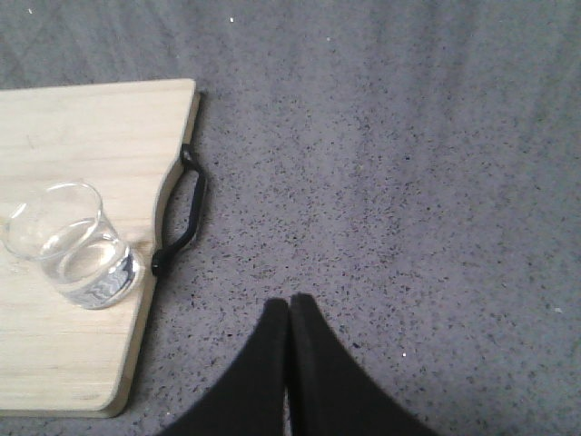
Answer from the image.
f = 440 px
Q: Is the spot at pixel <491, 288> farther from the camera than the spot at pixel <135, 31>?
A: no
Q: Work out how far the spot at pixel <559, 421> is from the camera's viewpoint. Give it in cm. A rough figure will do.
A: 22
Q: How far apart are the spot at pixel <213, 112> and the spot at pixel <559, 421> in real space, point to point in cm? A rough figure will do.
A: 32
Q: Which is the more faraway one, the spot at pixel <201, 117> or the spot at pixel <219, 404>?
A: spot at pixel <201, 117>
Q: Find the depth of the spot at pixel <213, 112>. Give it in cm. A rough figure will do.
A: 39
